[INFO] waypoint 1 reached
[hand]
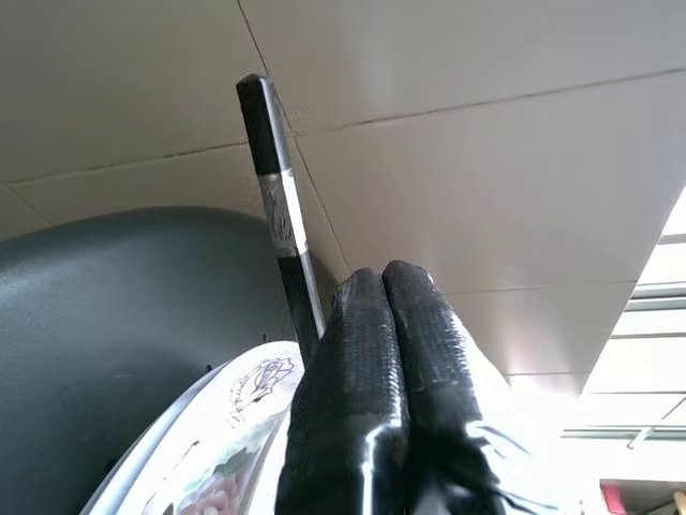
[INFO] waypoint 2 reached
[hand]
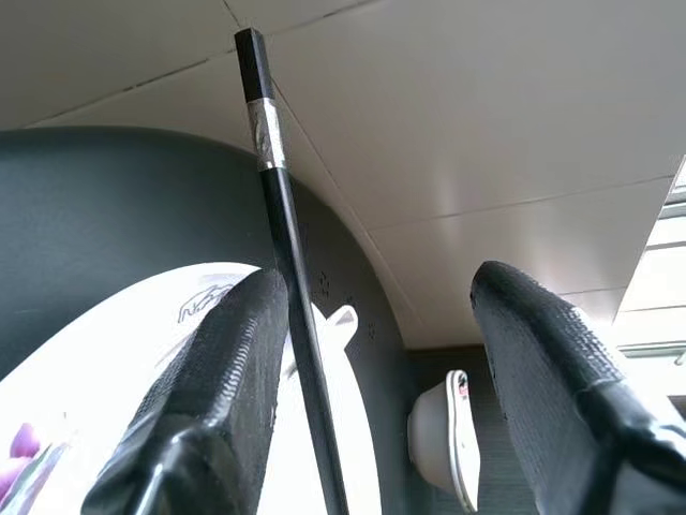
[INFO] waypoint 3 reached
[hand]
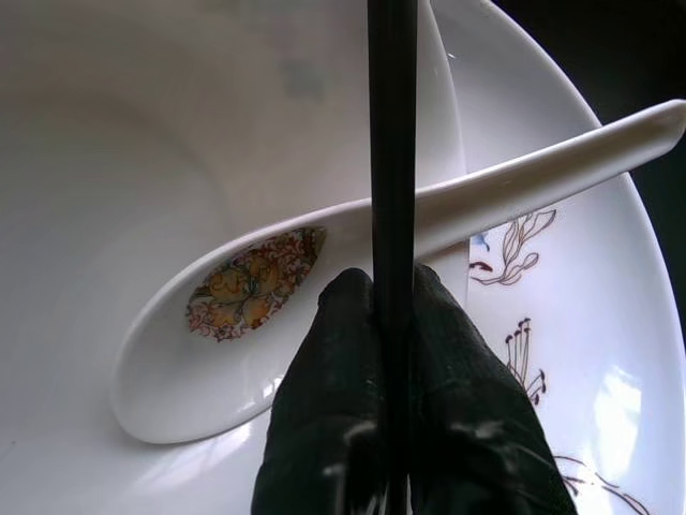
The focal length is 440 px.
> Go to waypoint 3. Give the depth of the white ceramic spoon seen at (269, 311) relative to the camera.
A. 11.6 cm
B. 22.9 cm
A
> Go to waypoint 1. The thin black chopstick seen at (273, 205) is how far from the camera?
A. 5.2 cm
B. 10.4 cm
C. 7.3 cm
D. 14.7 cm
B
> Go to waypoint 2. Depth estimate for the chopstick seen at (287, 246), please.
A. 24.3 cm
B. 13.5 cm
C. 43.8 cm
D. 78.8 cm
B
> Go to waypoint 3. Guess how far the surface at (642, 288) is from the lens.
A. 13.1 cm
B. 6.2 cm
A
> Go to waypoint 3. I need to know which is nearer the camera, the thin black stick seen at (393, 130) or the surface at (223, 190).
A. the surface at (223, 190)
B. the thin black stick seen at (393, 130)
B
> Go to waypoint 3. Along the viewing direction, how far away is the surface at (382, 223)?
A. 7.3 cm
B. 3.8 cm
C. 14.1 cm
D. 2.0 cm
A
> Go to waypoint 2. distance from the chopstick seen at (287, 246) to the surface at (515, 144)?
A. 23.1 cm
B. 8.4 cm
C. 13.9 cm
A
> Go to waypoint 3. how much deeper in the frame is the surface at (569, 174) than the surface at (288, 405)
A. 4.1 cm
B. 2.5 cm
A
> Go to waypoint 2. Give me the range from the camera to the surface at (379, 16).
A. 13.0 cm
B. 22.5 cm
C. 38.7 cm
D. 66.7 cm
B
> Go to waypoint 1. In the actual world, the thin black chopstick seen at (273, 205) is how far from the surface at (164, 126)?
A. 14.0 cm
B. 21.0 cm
B
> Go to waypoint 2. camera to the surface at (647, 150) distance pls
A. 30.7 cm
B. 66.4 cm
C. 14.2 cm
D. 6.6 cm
A
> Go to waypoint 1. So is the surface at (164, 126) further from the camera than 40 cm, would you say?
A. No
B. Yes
A
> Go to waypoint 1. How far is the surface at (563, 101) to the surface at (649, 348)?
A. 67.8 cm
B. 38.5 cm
A
